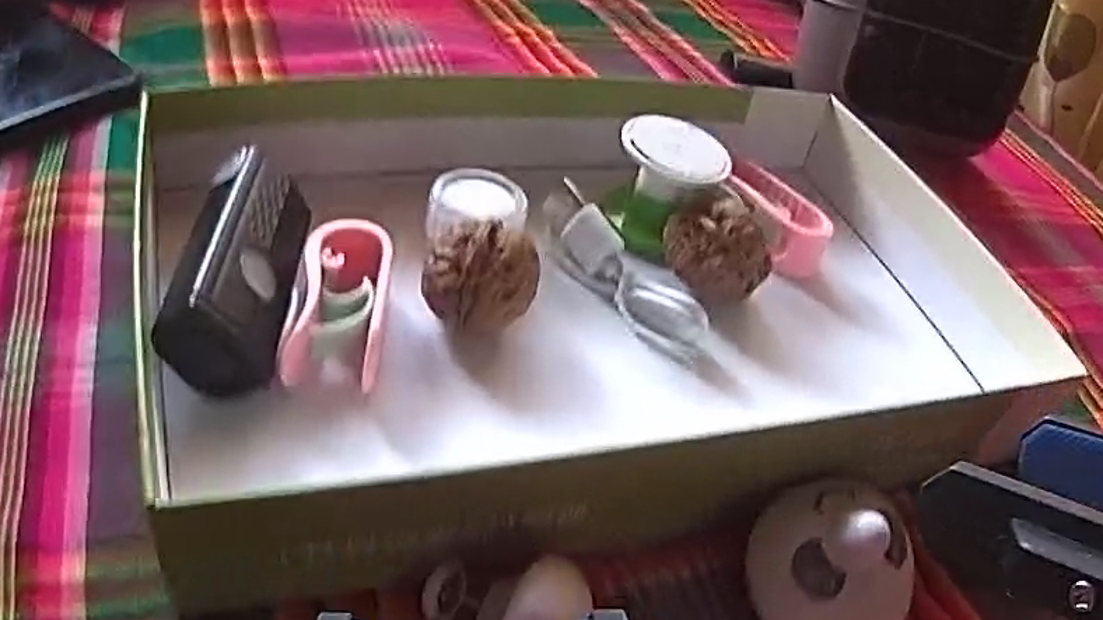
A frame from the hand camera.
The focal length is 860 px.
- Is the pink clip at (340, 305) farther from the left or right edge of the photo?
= right
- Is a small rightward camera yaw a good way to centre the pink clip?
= no
